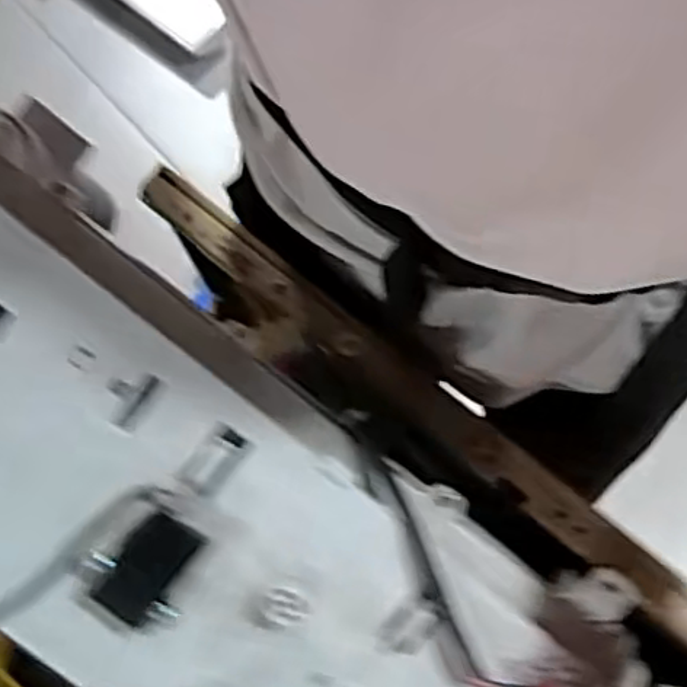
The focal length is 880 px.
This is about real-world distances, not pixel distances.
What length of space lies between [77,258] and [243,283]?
0.10 metres

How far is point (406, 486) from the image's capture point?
0.39 m

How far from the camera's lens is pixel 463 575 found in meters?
0.39

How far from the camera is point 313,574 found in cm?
38.3

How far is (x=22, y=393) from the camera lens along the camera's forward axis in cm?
39.4

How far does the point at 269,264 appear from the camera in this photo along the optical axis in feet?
1.58

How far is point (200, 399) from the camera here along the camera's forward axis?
1.282 ft

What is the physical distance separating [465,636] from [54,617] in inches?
7.04

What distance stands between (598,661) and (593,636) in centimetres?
1.2

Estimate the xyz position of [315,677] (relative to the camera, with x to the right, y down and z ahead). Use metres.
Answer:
(-0.012, 0.150, 0.383)

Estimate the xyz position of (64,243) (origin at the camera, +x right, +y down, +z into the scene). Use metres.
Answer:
(-0.115, -0.039, 0.399)

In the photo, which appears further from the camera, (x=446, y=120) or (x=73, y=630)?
(x=73, y=630)

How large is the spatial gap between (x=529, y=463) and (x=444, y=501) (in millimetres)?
58

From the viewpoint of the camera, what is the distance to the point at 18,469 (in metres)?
0.39

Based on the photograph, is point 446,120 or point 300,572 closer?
point 446,120

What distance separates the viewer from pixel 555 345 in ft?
1.41

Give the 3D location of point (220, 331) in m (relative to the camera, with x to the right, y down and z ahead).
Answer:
(-0.053, -0.003, 0.411)

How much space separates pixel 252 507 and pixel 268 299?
130 millimetres

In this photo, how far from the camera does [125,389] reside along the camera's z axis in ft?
1.30

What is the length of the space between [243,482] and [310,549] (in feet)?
0.14

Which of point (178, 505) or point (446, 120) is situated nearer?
point (446, 120)
